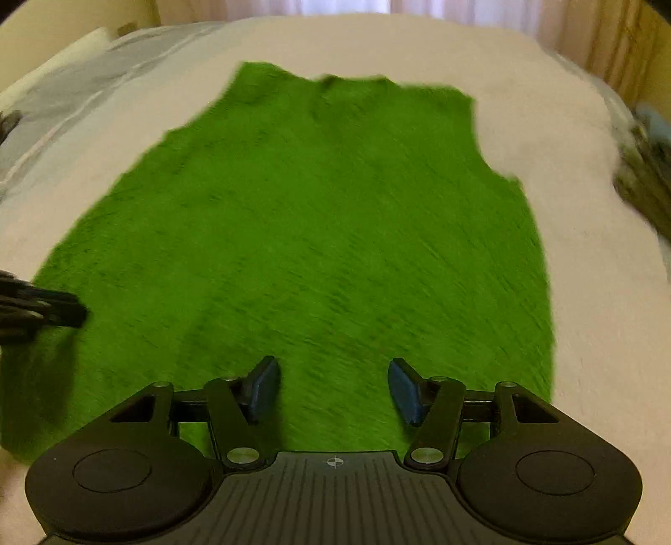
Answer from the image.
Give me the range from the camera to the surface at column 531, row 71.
~39 cm
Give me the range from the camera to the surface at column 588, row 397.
~14 cm
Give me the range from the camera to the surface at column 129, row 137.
~29 cm
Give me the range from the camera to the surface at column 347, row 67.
~37 cm
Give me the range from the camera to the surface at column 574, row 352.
~15 cm
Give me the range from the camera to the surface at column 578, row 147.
~28 cm
